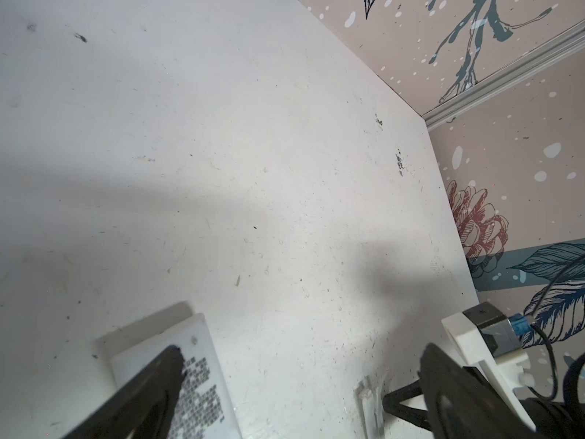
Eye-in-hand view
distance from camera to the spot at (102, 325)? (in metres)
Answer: 0.140 meters
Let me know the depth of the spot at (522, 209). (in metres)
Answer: 0.604 meters
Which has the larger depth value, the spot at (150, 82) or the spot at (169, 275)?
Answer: the spot at (150, 82)
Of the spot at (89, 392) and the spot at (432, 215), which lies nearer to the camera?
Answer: the spot at (89, 392)
